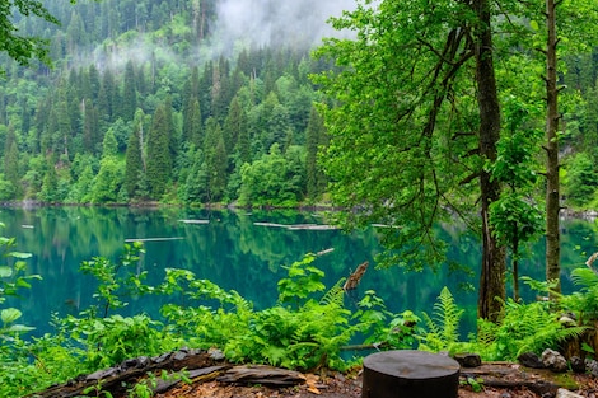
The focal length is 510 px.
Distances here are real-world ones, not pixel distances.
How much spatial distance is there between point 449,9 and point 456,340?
5149 mm

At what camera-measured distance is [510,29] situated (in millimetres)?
9067

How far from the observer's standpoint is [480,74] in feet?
29.3

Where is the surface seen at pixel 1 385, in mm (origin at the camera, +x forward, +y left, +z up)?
(5658, 3093, -1947)

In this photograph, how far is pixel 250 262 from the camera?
3640cm

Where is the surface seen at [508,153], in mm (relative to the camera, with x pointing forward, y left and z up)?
(6102, -2584, 564)

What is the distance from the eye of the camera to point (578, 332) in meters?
4.74

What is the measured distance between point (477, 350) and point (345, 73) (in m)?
6.06

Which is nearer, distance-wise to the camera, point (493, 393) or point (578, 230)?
point (493, 393)

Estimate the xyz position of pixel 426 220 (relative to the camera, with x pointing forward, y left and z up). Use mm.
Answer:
(10510, -2677, -450)

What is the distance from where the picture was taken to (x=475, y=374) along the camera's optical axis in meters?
4.69

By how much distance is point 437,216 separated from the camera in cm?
1078

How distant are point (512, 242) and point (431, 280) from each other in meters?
22.9

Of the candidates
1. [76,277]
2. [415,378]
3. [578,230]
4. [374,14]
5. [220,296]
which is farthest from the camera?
[578,230]

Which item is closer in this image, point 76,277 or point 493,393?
point 493,393

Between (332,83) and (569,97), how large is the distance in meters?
4.62

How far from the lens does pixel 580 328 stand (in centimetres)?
476

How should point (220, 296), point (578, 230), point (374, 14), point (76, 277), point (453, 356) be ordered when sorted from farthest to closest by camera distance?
1. point (578, 230)
2. point (76, 277)
3. point (374, 14)
4. point (220, 296)
5. point (453, 356)

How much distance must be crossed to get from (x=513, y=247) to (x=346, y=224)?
179 inches

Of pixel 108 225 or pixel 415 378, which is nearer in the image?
pixel 415 378

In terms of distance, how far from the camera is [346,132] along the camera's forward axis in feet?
33.2

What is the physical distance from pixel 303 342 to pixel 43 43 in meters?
7.00

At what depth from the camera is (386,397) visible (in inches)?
154
